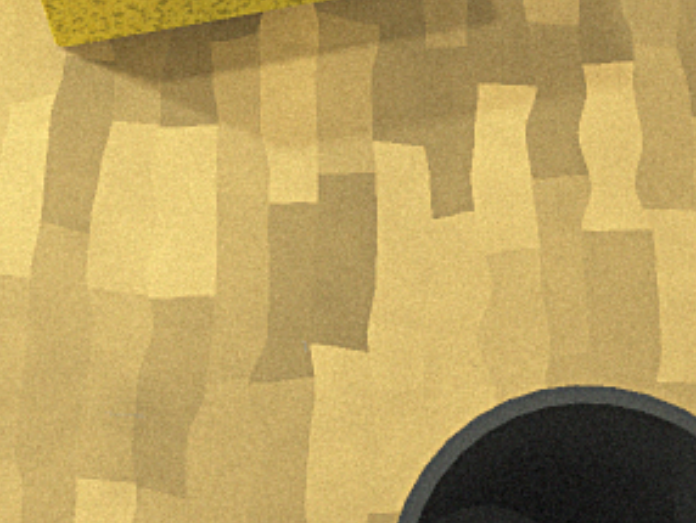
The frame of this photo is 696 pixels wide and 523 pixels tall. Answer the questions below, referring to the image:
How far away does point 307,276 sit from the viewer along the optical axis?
0.908ft

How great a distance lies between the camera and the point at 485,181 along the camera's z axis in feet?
0.95

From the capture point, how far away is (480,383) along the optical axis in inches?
10.75

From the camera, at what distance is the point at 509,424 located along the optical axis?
0.614 ft

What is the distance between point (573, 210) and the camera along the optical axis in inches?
11.39

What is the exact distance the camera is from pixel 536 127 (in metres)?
0.29

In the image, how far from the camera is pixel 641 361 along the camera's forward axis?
279 mm
